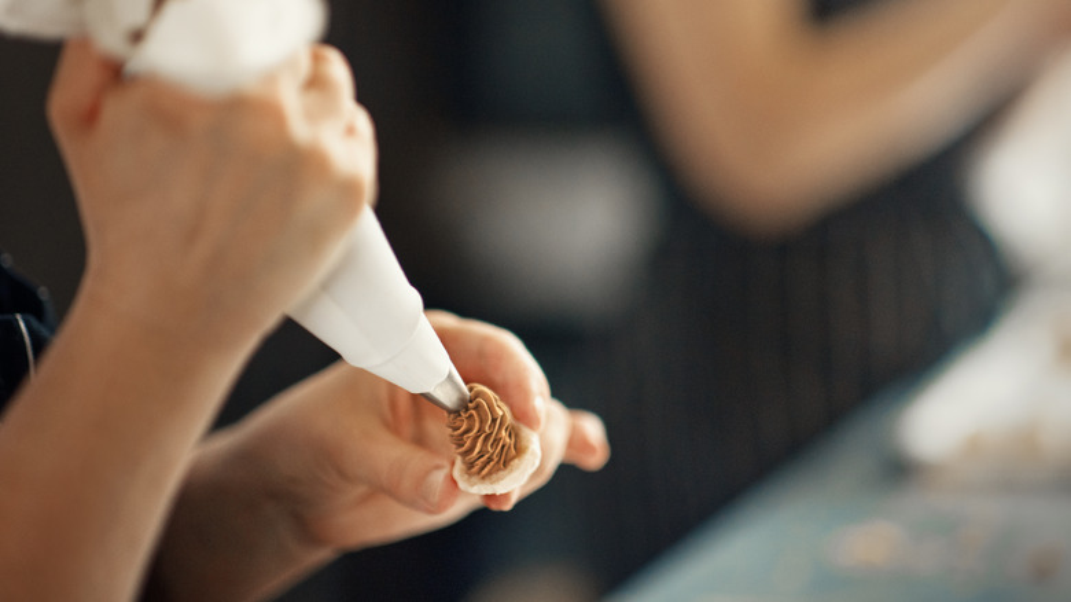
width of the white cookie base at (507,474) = 2.7 cm
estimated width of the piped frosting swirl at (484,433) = 2.0 cm
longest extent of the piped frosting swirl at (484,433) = 2.9 cm
